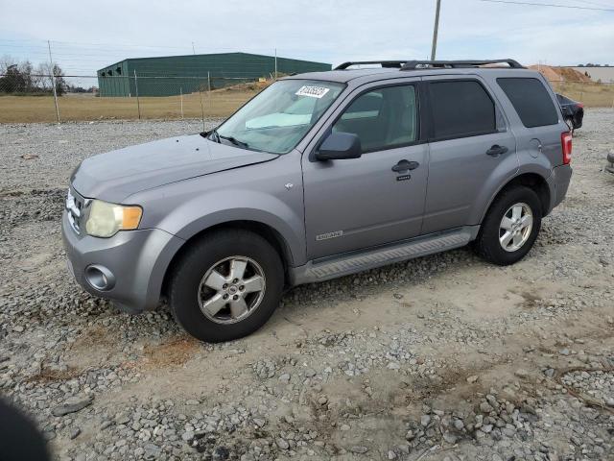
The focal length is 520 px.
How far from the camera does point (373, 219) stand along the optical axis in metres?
3.99

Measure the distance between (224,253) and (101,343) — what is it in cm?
110

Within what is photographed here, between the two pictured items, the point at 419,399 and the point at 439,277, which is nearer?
the point at 419,399

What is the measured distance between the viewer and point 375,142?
4.00 meters

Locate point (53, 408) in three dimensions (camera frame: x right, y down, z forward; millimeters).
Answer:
(-1417, 994, 2891)

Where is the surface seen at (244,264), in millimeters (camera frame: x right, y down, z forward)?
(-422, 229, 3475)

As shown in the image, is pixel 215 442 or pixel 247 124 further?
pixel 247 124

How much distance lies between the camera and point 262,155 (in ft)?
12.1

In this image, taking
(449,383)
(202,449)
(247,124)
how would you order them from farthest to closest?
(247,124)
(449,383)
(202,449)

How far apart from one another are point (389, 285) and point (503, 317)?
3.22 ft

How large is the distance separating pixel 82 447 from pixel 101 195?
4.79 feet

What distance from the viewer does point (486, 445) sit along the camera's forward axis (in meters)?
2.67

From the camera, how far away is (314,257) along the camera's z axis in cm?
384

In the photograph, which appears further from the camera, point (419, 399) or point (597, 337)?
point (597, 337)

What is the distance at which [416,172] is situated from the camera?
13.5ft

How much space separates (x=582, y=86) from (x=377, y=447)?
53.5 metres

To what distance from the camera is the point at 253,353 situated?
137 inches

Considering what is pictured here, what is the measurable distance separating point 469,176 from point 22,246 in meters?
4.39

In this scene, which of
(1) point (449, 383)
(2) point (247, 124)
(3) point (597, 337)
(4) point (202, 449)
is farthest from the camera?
(2) point (247, 124)

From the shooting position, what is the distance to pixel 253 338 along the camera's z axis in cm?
367

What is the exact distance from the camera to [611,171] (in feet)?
28.7

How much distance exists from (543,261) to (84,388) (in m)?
4.25

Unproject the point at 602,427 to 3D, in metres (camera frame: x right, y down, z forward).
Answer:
(1.60, 1.07, 2.80)
